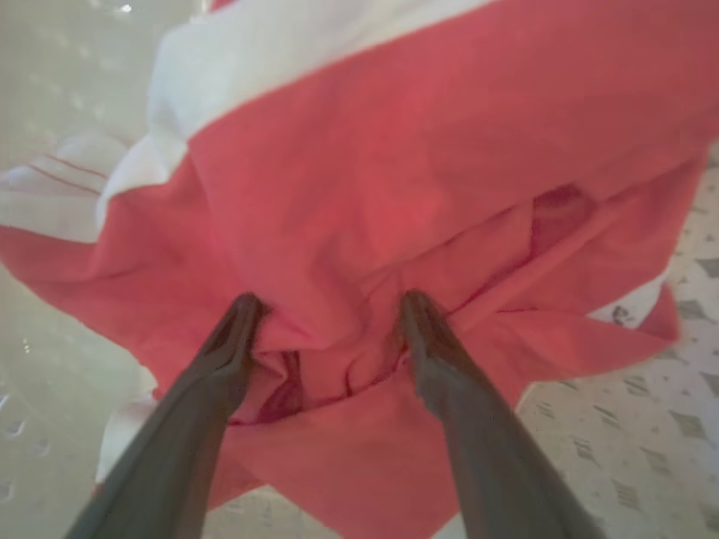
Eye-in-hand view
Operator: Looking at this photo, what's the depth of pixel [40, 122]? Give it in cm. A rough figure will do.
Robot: 9 centimetres
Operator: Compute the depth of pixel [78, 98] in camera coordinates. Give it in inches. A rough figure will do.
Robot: 4 inches
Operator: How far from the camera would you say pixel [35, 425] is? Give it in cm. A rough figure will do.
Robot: 12 centimetres
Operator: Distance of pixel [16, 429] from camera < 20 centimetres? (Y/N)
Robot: Y
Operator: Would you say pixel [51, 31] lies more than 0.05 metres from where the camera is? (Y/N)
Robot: Y
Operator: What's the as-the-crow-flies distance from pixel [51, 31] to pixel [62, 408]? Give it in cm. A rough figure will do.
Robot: 12 centimetres
